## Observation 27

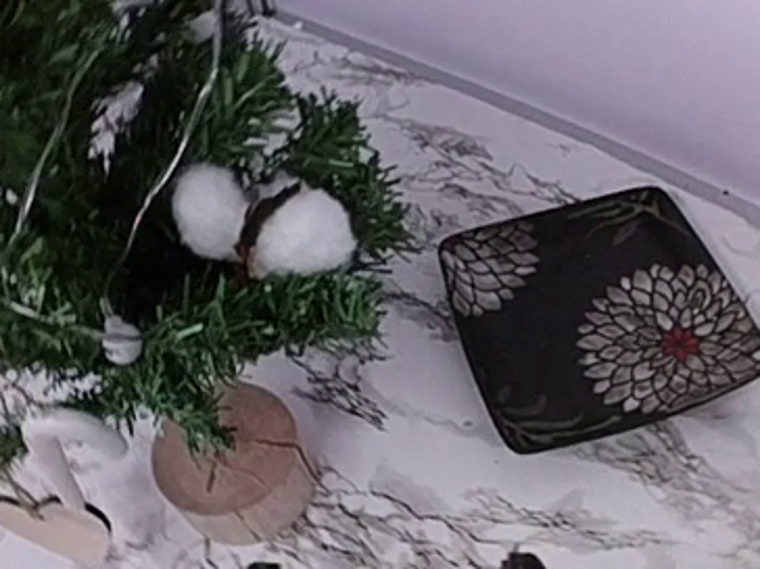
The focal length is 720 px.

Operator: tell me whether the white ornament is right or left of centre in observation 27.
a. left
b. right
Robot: a
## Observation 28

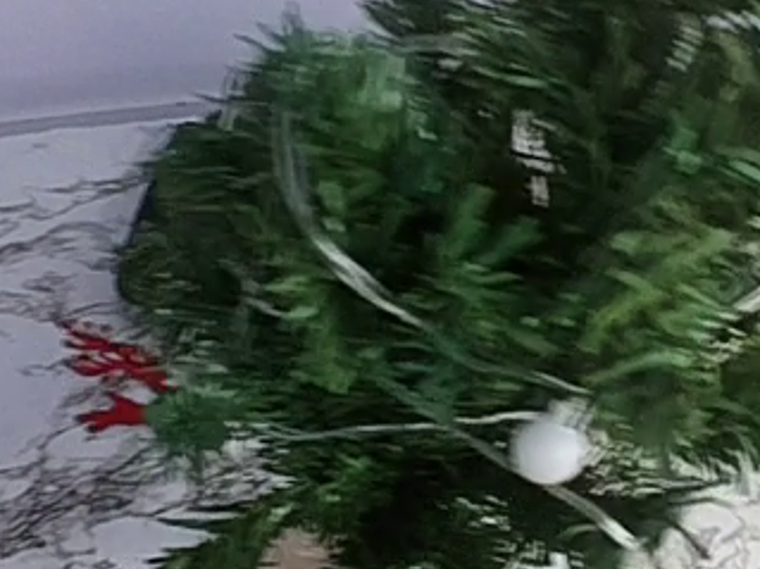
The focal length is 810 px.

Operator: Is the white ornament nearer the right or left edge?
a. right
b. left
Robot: a
